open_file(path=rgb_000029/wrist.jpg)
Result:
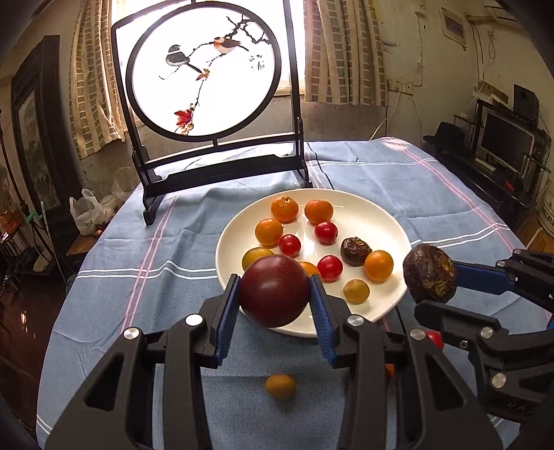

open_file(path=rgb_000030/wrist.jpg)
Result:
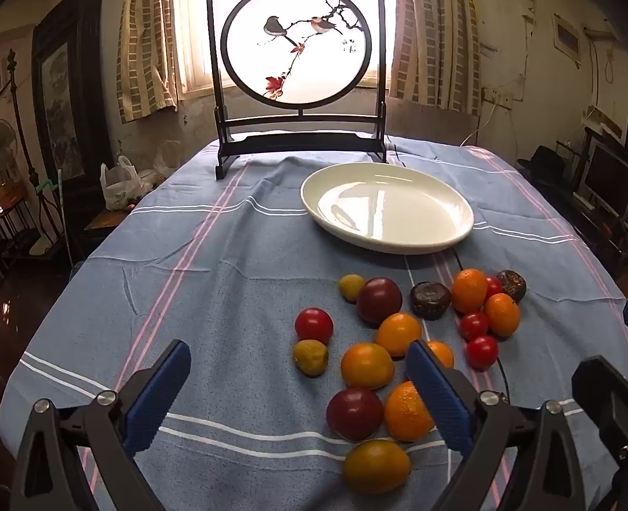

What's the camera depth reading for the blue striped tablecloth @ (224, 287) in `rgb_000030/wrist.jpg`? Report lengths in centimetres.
The camera is 24.7 cm from the blue striped tablecloth @ (224, 287) in `rgb_000030/wrist.jpg`.
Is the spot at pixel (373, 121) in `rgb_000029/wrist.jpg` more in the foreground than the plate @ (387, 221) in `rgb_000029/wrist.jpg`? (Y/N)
N
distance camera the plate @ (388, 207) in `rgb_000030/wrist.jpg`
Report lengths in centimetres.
It's about 39.0 cm away.
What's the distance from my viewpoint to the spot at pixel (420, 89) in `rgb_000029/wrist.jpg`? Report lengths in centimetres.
It's 86.0 cm away.
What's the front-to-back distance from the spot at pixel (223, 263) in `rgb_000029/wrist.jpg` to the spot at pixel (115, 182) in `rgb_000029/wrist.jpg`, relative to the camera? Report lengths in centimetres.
74.5 cm.
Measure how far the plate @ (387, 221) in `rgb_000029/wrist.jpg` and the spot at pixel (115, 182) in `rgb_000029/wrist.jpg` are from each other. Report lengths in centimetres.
They're about 136.0 cm apart.
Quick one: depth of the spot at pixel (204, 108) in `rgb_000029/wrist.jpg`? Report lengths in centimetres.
About 34.4 cm from the camera.
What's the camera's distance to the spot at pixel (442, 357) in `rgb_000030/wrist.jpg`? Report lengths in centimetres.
It's about 16.9 cm away.
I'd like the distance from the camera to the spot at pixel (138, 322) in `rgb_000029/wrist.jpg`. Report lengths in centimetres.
Looks like 21.6 cm.
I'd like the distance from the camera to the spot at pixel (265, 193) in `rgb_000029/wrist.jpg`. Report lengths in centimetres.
About 43.4 cm.
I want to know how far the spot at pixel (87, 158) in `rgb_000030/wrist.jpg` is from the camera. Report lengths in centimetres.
Somewhere near 98.0 cm.
